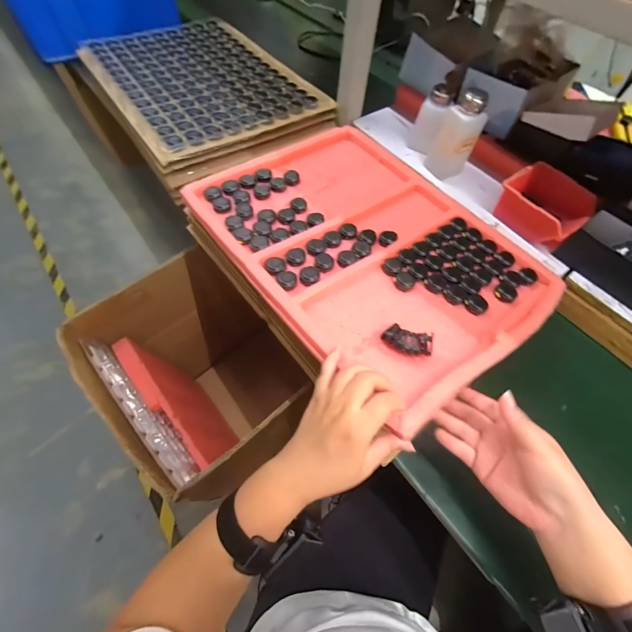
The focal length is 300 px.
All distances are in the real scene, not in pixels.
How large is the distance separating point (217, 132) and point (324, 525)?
2.328 feet

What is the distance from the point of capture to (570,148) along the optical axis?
52.4cm

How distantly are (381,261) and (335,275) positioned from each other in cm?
7.8

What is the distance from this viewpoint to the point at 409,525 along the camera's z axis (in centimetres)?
47.6

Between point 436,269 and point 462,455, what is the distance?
256mm

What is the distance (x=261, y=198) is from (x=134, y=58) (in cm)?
50.7

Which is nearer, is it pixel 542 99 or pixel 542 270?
pixel 542 270

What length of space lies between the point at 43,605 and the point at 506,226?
1575mm

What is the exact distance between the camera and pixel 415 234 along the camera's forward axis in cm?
48.9

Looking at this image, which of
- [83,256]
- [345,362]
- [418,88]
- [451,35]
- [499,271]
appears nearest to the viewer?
[345,362]

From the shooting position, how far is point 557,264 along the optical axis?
0.484m

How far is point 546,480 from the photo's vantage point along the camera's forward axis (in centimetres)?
26.1

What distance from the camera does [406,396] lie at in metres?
0.327

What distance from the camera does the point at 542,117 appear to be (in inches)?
20.89

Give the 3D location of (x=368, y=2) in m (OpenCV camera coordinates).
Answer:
(0.085, -0.503, 0.481)

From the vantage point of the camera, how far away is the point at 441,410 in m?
0.331

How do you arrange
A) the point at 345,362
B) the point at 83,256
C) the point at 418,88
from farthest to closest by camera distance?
the point at 83,256 → the point at 418,88 → the point at 345,362

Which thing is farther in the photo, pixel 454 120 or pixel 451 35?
pixel 451 35

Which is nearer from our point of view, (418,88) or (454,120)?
(454,120)

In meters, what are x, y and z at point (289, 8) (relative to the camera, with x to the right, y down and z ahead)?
(-0.103, -1.191, 1.164)

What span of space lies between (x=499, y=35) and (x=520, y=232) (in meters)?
0.442

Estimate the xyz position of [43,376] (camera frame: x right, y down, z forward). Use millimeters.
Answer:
(-1015, 224, 1116)

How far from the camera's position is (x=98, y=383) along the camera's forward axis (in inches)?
22.48
